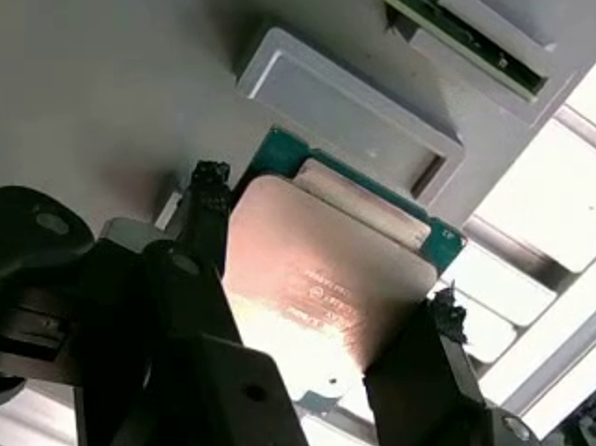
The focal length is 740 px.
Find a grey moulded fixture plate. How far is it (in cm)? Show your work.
Pixel: (338, 112)
Edge pixels: (252, 57), (450, 181)
Span in the image = √((450 - 252)² + (181 - 57)²) = 234 px
Physical span ≈ 5.8 cm
Distance from the camera = focal length · physical span / span in the image = 740 · 5.8 / 234 = 18.3 cm
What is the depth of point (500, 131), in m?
0.191
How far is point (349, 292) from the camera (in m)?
0.145
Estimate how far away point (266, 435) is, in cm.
8.0
